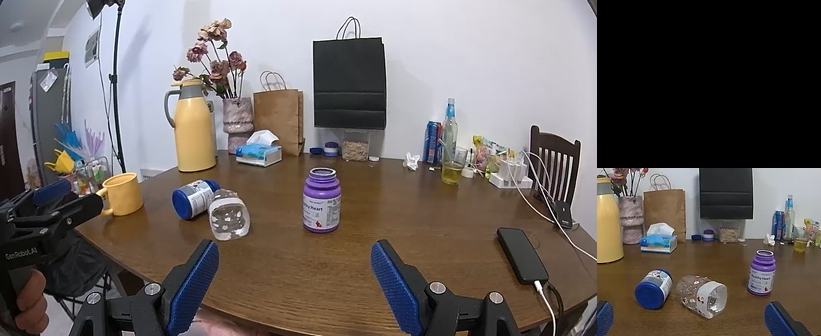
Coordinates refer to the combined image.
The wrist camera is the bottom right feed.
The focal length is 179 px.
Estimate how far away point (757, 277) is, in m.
0.39
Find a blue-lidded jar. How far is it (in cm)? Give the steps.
Position in the image: (654, 289)
Edges: (640, 281), (668, 295)
Apparent size = √((668 − 640)² + (295 − 281)²) = 31 px
Physical size ≈ 6.1 cm
Distance = focal length × physical size ÷ apparent size = 179 × 6.1 ÷ 31 = 35.2 cm
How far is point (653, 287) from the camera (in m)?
0.33
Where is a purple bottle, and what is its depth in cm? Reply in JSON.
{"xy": [761, 273], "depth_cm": 37.7}
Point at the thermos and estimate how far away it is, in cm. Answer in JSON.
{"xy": [604, 223], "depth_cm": 56.8}
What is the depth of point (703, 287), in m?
0.32
